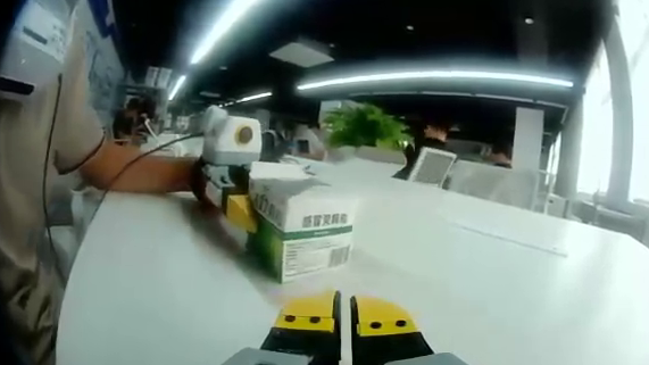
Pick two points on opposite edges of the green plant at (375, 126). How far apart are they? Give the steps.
Actual size ≈ 32.9 cm
Edges: (325, 123), (406, 128)
Size in the image = √((406 - 325)² + (128 - 123)²) = 81 px
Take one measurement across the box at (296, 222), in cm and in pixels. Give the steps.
Actual size ≈ 8.7 cm
Edges: (258, 222), (353, 224)
Size in the image = √((353 - 258)² + (224 - 222)²) = 95 px
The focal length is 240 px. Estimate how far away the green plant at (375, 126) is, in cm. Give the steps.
Distance from the camera = focal length · actual size / size in the image = 240 · 32.9 / 81 = 97.5 cm
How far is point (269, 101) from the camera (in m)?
4.78
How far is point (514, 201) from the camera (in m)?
0.94
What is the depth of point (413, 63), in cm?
355.7
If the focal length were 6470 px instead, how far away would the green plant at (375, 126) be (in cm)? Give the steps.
Distance from the camera = focal length · actual size / size in the image = 6470 · 32.9 / 81 = 2627.9 cm
